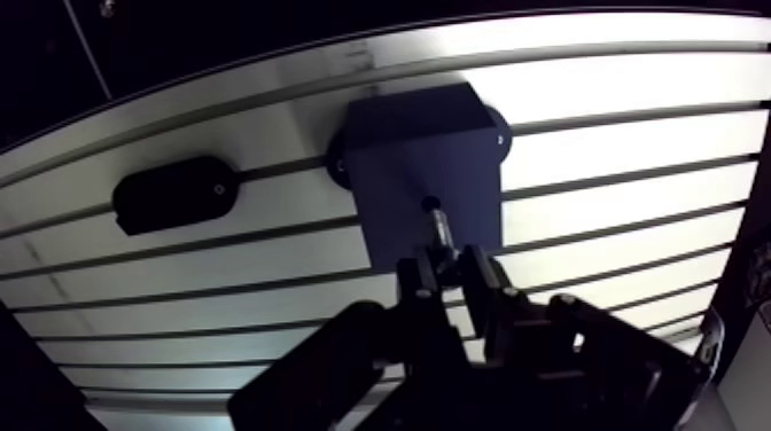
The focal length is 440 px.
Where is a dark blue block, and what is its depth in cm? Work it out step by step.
Pixel: (423, 147)
Edge pixels: (352, 189), (501, 160)
Apparent span = √((501 − 352)² + (189 − 160)²) = 152 px
True span ≈ 7.4 cm
Distance = focal length × true span / apparent span = 440 × 7.4 / 152 = 21.4 cm
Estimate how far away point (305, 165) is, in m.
0.29
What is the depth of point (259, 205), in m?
0.30
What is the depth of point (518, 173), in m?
0.29
